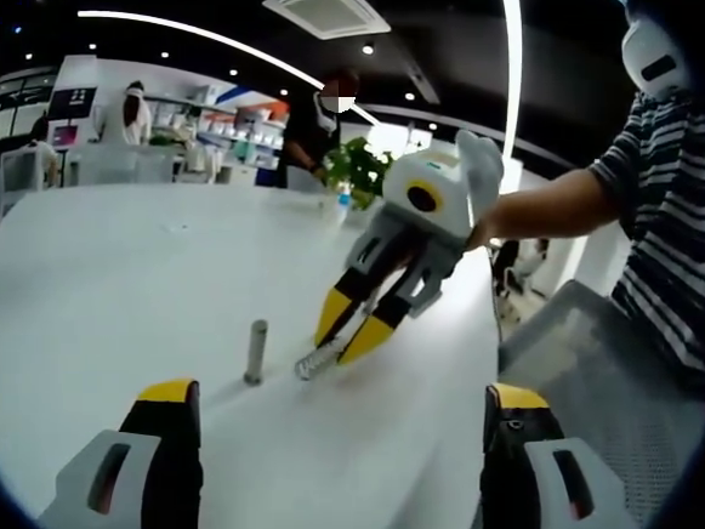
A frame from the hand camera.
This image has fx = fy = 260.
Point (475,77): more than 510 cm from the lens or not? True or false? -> False.
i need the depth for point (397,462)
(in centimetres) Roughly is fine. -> It's roughly 14 cm from the lens.
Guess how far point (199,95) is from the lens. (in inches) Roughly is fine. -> 132 in, roughly.
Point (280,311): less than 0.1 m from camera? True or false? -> False.
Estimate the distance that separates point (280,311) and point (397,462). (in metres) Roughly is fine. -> The distance is about 0.21 m.
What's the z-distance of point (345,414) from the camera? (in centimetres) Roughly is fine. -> Point (345,414) sits about 18 cm away.
